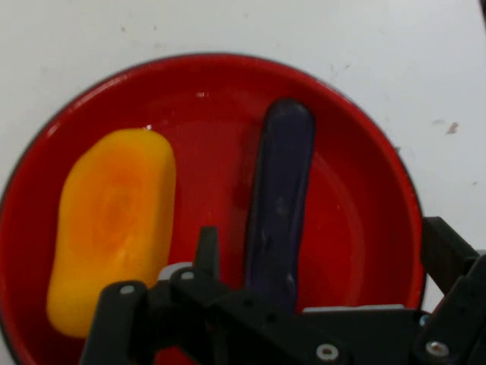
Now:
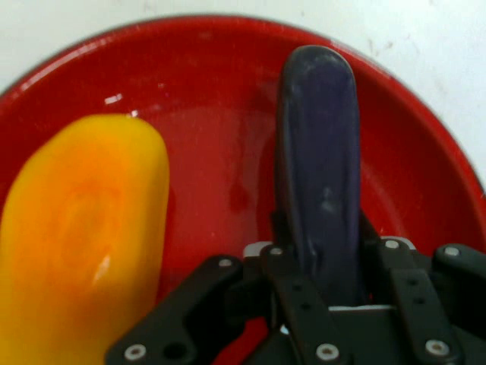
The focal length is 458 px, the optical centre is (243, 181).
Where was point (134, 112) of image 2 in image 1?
[149, 126]
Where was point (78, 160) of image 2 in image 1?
[111, 162]
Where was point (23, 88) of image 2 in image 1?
[68, 112]
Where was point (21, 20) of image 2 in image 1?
[62, 59]
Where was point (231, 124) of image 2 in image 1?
[222, 133]
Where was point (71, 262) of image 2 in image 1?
[109, 230]
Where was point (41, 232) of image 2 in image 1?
[88, 211]
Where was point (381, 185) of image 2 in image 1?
[334, 176]
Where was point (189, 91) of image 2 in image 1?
[190, 110]
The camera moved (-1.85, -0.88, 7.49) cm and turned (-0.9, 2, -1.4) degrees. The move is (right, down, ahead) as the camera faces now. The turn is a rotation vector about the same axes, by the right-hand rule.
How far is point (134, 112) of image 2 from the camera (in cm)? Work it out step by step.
Match in image 1: (149, 126)
Lens distortion: small
Without the rotation = (149, 126) rotated by (0.9, -2, 1.4) degrees = (133, 116)
Disparity in y = 116 - 112 = 4 px, too small to triangulate
Estimated depth ≈ 23.6 cm
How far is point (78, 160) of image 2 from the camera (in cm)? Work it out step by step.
Match in image 1: (111, 162)
Lens distortion: small
Without the rotation = (111, 162) rotated by (0.9, -2, 1.4) degrees = (94, 151)
Disparity in x = 94 - 78 = 16 px
Pixels from centre = 94 - 243 = -149 px
Depth = (focal length × move right - pixels from centre × move ahead) / disparity = (458 × (-1.85) - (-149) × 7.49) / 16 = (-847.3 - (-1116.01)) / 16 = 268.71 / 16 = 16.8 cm
